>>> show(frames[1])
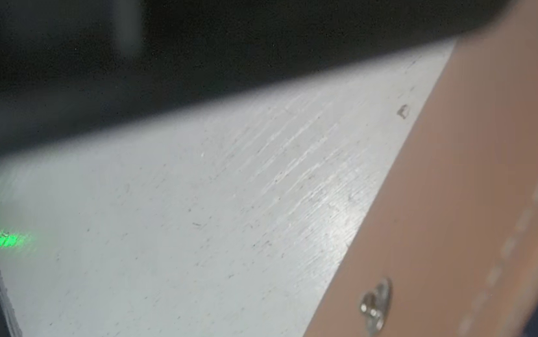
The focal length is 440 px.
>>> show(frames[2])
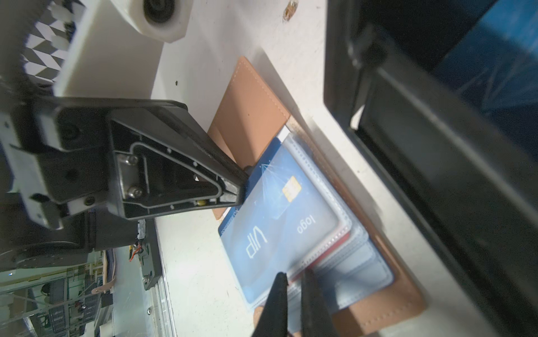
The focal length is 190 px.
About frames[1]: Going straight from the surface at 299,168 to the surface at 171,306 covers 3.1 inches.
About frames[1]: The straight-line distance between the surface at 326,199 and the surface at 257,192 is 1.0 inches.
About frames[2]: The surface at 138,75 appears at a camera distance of 4.9 inches.
